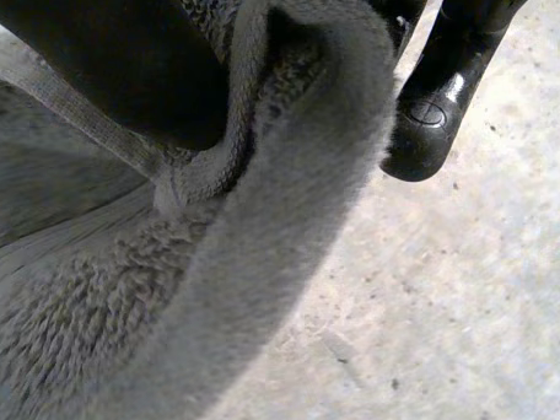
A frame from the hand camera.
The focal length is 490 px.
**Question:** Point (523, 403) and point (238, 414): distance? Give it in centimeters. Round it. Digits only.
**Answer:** 32

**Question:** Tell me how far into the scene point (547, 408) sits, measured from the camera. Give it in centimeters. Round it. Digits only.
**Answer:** 57

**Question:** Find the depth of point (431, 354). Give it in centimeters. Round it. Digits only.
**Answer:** 58

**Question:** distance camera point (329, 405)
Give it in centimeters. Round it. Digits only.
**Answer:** 54

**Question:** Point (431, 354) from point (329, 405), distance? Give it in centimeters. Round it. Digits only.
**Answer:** 13

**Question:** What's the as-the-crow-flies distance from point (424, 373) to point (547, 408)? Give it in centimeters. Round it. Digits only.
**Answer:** 14

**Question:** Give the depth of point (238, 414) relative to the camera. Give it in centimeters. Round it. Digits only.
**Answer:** 53

